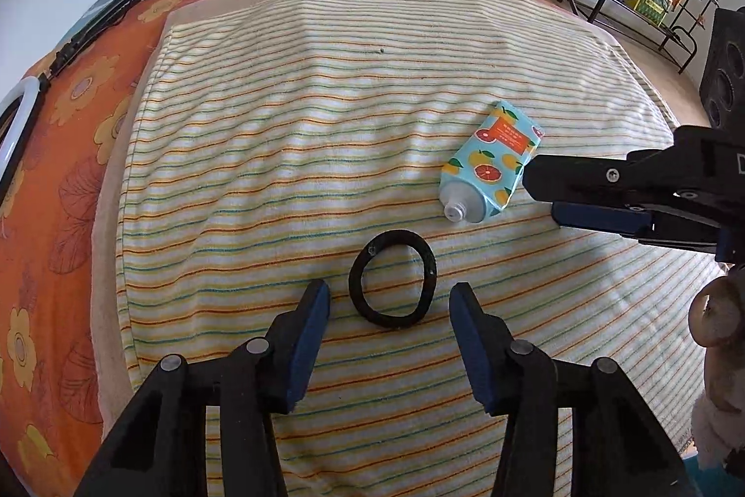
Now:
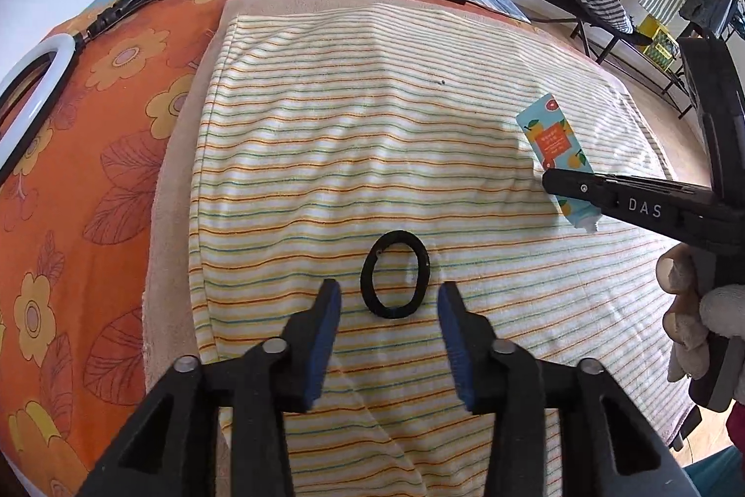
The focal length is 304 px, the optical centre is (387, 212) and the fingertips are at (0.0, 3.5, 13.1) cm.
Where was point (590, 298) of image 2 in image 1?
[595, 284]
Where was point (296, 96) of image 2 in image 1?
[217, 96]
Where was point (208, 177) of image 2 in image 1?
[132, 197]
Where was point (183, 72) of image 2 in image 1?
[126, 93]
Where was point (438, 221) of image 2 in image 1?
[366, 214]
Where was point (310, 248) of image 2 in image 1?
[217, 260]
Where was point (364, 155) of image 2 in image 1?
[276, 147]
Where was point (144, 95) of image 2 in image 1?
[93, 123]
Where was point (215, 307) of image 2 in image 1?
[138, 328]
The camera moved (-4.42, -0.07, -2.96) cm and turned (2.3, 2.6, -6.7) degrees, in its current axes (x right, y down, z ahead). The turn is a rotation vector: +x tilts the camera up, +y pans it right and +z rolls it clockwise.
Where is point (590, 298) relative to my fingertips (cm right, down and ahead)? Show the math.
In image 1: (595, 284)
Lens distortion: too large to triangulate
Depth ≈ 17.0 cm
Right of the camera ≈ 14.1 cm
Down from the camera ≈ 6.0 cm
From the fingertips = (right, down, depth) - fingertips = (14.1, 6.0, 17.0) - (0.0, 3.5, 13.1) = (14.1, 2.5, 3.9) cm
Between the fingers? no
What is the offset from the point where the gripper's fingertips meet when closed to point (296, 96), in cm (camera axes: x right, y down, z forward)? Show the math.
In image 1: (217, 96)
Lens distortion: too large to triangulate
Depth ≈ 18.7 cm
Right of the camera ≈ -6.1 cm
Down from the camera ≈ -7.8 cm
From the fingertips = (right, down, depth) - fingertips = (-6.1, -7.8, 18.7) - (0.0, 3.5, 13.1) = (-6.1, -11.3, 5.6) cm
Between the fingers? no
